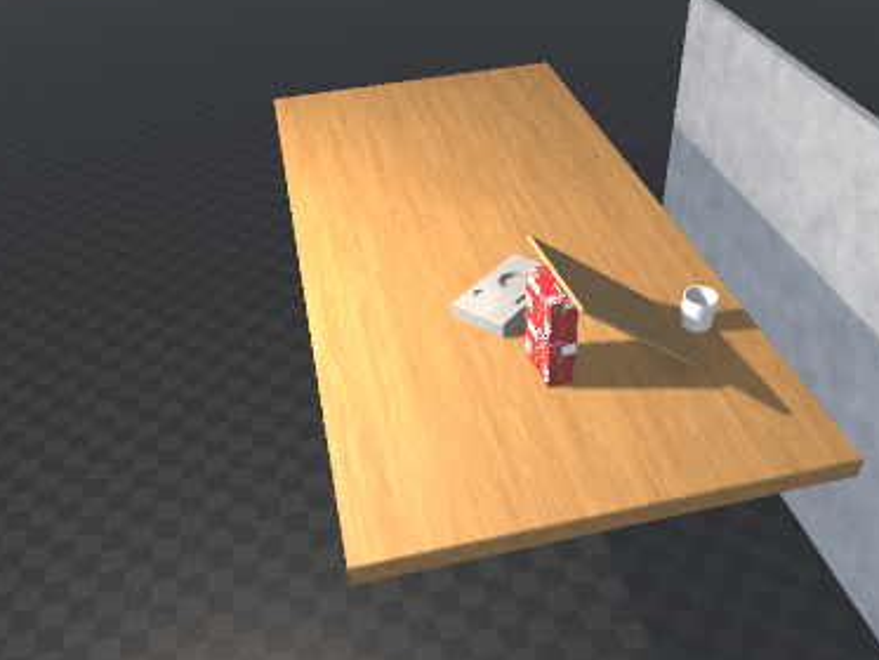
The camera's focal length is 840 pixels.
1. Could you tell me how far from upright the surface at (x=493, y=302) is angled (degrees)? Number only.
89
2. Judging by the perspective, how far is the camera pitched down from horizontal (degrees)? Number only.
39
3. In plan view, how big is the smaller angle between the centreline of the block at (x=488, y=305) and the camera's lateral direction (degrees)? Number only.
51
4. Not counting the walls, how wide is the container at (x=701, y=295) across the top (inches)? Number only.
1.5
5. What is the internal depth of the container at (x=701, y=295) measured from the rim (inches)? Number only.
1.6
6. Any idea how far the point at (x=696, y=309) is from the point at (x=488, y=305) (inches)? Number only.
10.3
